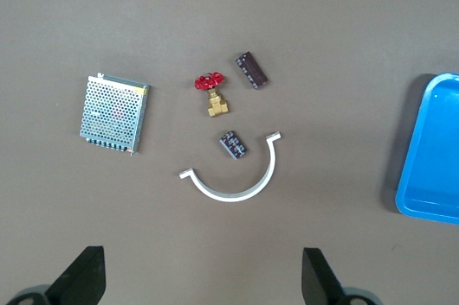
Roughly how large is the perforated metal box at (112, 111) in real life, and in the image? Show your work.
True size ≈ 12.9 cm
Opposite edges: (106, 147), (119, 78)
Size in pixels = √((119 − 106)² + (147 − 78)²) = 70 px
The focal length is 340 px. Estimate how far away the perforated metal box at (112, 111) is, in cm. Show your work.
Distance = focal length × true size ÷ size in pixels = 340 × 12.9 ÷ 70 = 62.7 cm
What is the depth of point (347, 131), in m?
0.619
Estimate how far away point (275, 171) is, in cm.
63.7
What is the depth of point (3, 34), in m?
0.606
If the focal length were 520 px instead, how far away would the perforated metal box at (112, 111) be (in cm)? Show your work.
Distance = focal length × true size ÷ size in pixels = 520 × 12.9 ÷ 70 = 95.8 cm
